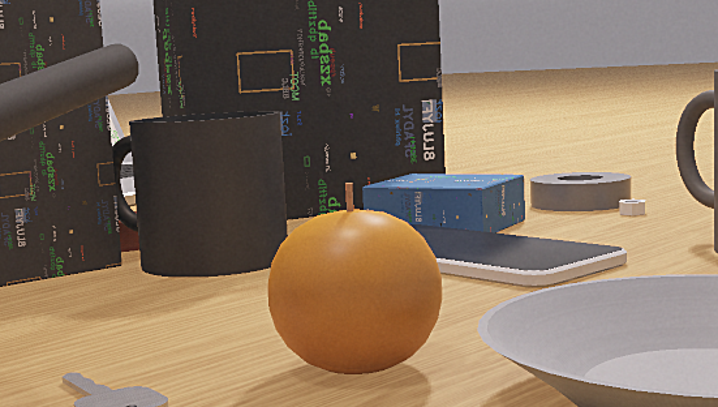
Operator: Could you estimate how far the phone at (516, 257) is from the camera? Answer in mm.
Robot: I'd estimate 537 millimetres.
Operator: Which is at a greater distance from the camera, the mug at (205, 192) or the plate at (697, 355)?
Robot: The mug is deeper.
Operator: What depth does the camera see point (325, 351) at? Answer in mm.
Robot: 360 millimetres, roughly.
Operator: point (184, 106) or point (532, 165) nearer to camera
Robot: I'd say point (184, 106).
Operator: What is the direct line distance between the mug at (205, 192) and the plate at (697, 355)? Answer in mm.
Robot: Best guess: 283 millimetres.
